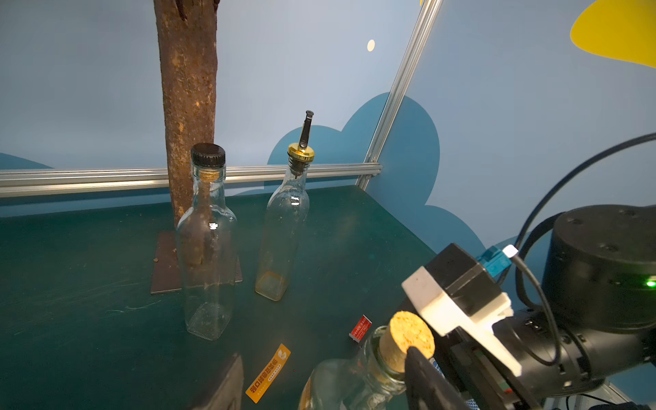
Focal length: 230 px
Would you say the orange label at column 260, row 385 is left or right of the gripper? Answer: Left, no doubt.
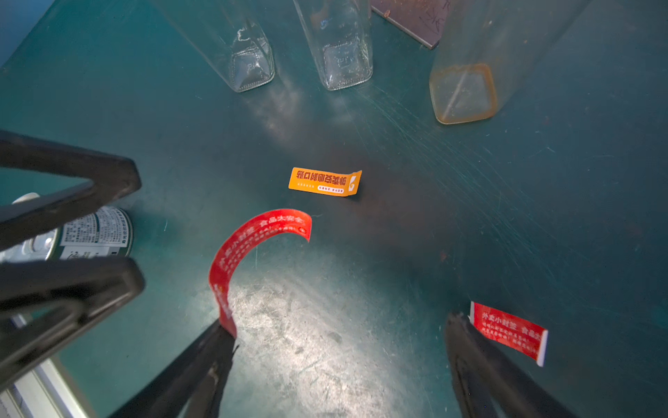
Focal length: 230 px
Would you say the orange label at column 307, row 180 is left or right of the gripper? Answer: Left, no doubt.
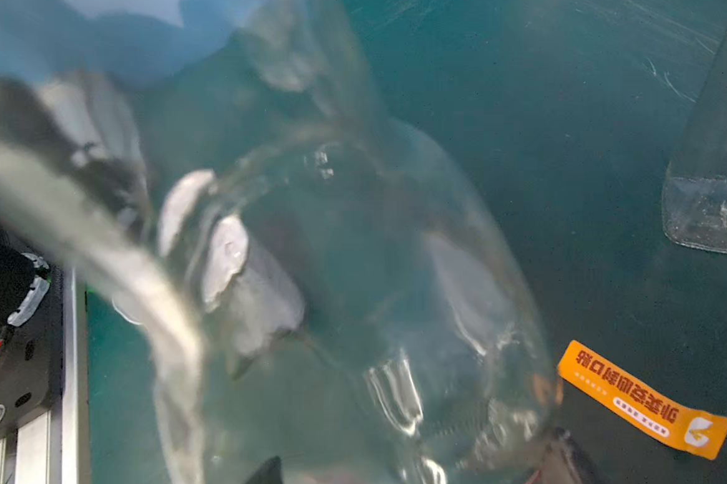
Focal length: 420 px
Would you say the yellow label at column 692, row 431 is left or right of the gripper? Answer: Right, no doubt.
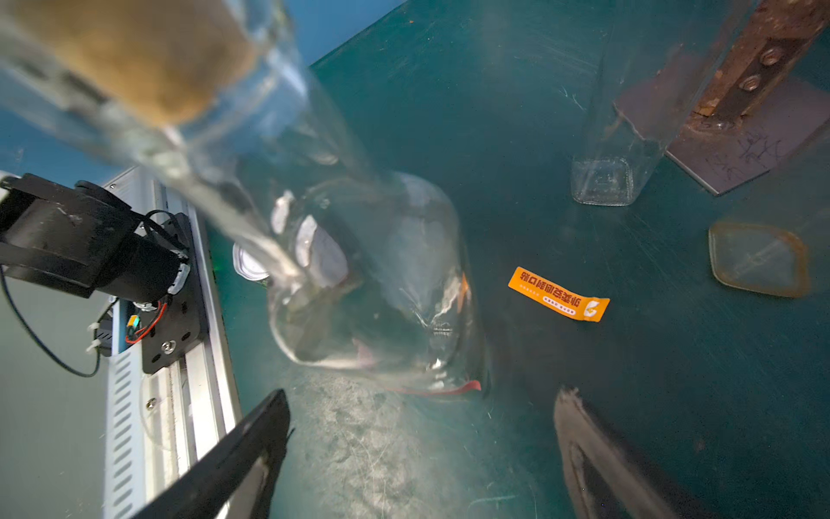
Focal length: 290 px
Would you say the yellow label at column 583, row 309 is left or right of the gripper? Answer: Right, no doubt.
